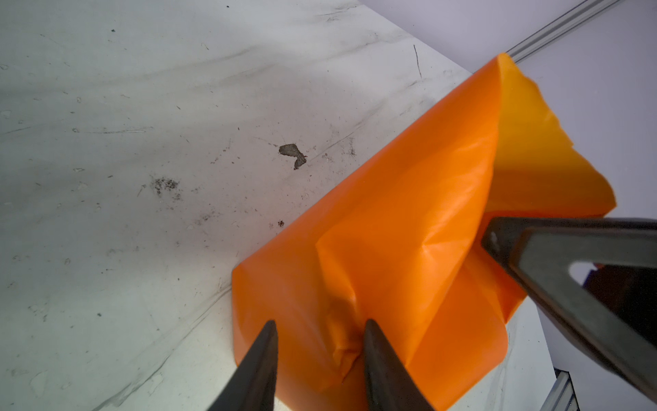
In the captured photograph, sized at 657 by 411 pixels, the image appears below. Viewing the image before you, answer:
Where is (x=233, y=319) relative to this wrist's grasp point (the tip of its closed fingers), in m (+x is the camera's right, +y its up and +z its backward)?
(-0.069, -0.034, -0.087)

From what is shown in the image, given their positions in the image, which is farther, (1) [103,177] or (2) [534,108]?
(1) [103,177]

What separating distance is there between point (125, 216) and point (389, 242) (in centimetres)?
18.1

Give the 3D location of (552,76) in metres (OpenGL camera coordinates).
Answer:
(0.545, 0.279, -0.548)

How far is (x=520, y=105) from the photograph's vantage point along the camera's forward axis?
0.089m

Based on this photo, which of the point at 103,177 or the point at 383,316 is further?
the point at 103,177

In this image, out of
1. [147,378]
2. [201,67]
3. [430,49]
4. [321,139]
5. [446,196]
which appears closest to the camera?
[446,196]

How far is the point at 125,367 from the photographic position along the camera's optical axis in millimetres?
147

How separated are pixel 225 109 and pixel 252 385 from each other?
0.216 m

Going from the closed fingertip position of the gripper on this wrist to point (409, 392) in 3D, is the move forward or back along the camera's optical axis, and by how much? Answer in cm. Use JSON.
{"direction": "back", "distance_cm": 3.4}

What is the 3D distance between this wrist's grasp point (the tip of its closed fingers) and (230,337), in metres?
0.124

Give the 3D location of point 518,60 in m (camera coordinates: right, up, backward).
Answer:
(0.504, 0.343, -0.595)

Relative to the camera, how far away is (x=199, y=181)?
0.195m

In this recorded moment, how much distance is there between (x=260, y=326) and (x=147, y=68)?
21.0 cm

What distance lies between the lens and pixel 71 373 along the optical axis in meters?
0.135

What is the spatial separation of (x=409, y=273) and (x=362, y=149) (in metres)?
0.252

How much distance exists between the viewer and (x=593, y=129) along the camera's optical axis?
19.52 inches

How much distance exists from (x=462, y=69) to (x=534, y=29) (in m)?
0.170

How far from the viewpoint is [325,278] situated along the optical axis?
0.308 ft

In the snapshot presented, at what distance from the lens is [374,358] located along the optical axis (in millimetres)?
74

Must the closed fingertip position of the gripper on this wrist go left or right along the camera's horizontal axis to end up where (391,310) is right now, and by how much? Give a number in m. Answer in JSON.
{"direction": "right", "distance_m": 0.025}

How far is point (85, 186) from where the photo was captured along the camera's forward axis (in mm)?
155

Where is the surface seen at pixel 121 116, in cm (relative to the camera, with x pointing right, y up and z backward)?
(-15.2, 6.1, -17.5)

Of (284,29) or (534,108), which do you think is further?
(284,29)

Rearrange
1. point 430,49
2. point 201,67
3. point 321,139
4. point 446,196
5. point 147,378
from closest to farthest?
1. point 446,196
2. point 147,378
3. point 201,67
4. point 321,139
5. point 430,49

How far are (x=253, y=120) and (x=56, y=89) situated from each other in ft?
0.446

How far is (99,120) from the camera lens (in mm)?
167
